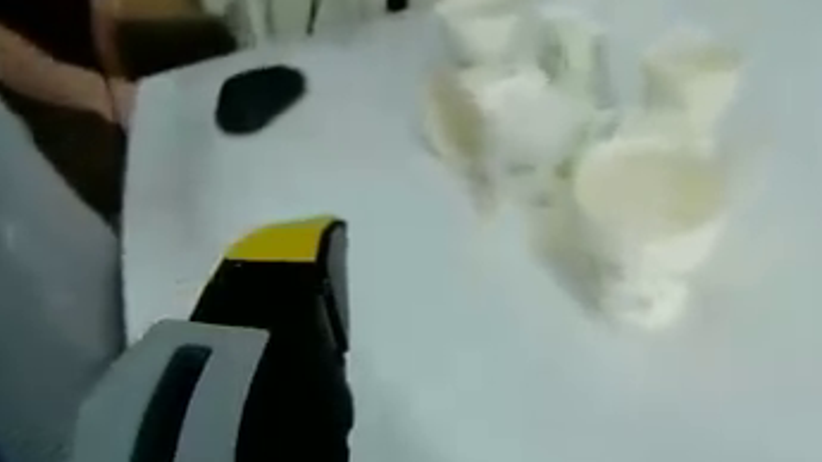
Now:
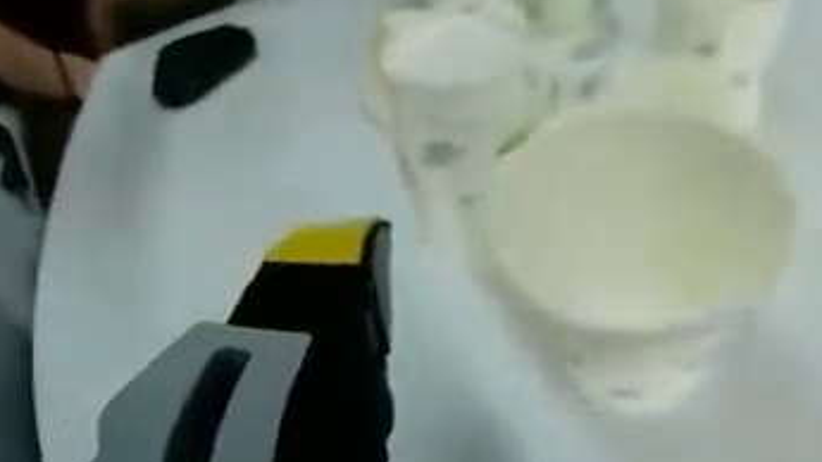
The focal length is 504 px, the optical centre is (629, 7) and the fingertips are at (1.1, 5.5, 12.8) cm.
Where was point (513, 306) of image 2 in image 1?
[558, 279]
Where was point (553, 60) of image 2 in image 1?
[583, 113]
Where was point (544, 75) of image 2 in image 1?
[577, 122]
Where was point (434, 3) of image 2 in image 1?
[477, 64]
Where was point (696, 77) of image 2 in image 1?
[675, 125]
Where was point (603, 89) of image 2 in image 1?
[617, 132]
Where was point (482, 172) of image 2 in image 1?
[542, 192]
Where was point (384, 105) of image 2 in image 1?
[449, 144]
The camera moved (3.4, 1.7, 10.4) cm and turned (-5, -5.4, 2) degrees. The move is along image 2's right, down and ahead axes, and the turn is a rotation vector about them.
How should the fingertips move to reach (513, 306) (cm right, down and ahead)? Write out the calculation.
In image 1: (558, 279)
Lens distortion: too large to triangulate
Depth by eye ≈ 15.7 cm
Right of the camera ≈ -4.2 cm
Down from the camera ≈ 10.9 cm
From the fingertips = (right, down, depth) - fingertips = (-4.2, 10.9, 15.7) - (1.1, 5.5, 12.8) = (-5.3, 5.4, 2.9) cm
Is that point where the fingertips would close? no
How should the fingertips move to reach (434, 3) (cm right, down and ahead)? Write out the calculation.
In image 1: (477, 64)
Lens distortion: small
Corrected for the turn = (477, 64) rotated by (5, 5.4, -2) degrees = (530, 23)
Shift in x = 530 - 434 = 96 px
Pixels from centre = 530 - 629 = -99 px
Depth = (focal length · move right - pixels from centre · move ahead) / shift = (504 · 3.4 - (-99) · 10.4) / 96 = (1713.6 - (-1029.6)) / 96 = 2743.2 / 96 = 28.6 cm
Right of the camera ≈ -11.6 cm
Down from the camera ≈ -0.2 cm
From the fingertips = (right, down, depth) - fingertips = (-11.6, -0.2, 28.6) - (1.1, 5.5, 12.8) = (-12.7, -5.7, 15.8) cm
Is that point where the fingertips would close? no
